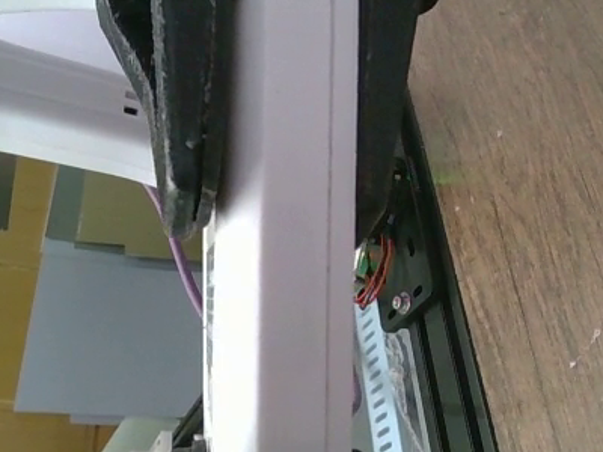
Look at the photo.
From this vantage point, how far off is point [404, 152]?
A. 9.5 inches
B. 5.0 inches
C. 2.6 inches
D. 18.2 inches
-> D
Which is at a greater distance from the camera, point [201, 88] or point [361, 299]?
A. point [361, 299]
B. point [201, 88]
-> A
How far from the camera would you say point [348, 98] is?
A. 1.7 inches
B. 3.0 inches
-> B
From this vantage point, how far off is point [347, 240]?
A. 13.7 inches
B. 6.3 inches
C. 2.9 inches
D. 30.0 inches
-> C
